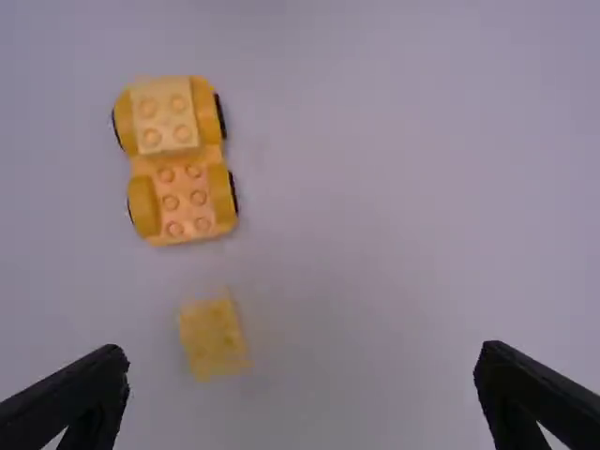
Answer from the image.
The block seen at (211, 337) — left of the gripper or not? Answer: Yes
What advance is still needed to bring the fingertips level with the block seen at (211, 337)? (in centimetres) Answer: Approx. 9.0 cm
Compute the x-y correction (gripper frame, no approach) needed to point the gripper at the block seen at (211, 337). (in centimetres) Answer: 5.2 cm to the left, 7.3 cm down
